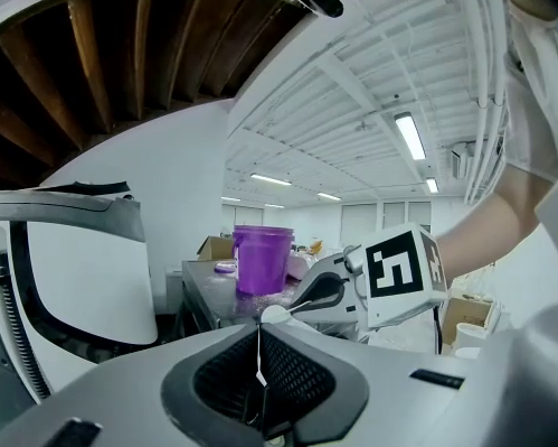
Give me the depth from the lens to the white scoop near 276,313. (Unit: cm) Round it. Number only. 24
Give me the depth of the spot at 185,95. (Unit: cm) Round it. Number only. 127
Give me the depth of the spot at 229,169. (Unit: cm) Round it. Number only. 430
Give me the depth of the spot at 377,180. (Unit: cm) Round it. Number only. 447
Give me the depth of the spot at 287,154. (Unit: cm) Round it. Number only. 331
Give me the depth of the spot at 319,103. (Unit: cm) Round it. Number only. 195
